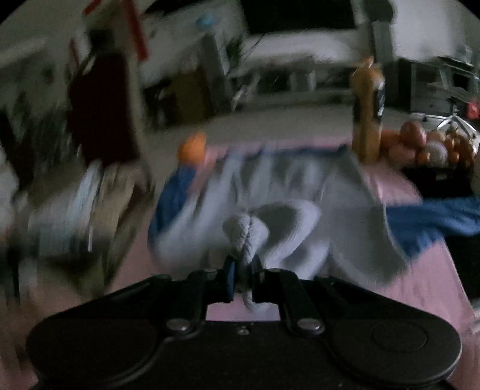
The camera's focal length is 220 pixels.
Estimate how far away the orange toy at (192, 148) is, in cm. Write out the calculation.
Physical size ≈ 8.4 cm
Edges: (178, 148), (205, 149)
Size in the image = √((205 - 178)² + (149 - 148)²) = 27 px
Distance = focal length × physical size / size in the image = 220 × 8.4 / 27 = 68.4 cm
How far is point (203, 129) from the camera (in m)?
2.170
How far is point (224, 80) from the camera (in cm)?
208.5
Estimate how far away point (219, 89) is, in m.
2.168
